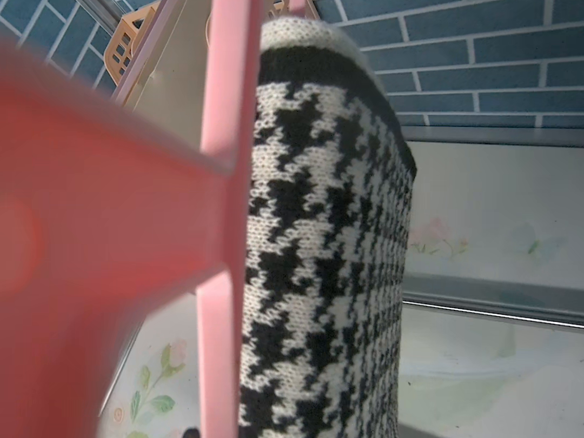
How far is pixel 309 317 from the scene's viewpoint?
0.521 feet

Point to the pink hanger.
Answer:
(227,179)

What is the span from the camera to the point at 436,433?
420 mm

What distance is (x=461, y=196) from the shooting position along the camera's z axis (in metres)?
0.522

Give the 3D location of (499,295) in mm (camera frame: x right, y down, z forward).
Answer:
(217, 79, 457)

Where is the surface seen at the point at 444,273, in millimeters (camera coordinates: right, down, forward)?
(173, 62, 487)

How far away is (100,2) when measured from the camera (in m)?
0.547

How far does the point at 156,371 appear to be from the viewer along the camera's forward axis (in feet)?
1.900

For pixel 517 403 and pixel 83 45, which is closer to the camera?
pixel 517 403

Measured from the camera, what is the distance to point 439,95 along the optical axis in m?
0.540

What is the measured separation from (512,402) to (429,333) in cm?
9.0

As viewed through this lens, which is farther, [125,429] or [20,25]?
[125,429]

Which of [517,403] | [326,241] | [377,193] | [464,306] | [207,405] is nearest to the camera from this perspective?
[207,405]

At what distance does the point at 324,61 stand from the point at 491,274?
1.271 ft

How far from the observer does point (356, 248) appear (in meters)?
0.176

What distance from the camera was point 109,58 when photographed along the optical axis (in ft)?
1.875

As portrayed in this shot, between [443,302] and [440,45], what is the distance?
10.77 inches

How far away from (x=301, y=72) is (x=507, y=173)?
43.4 cm
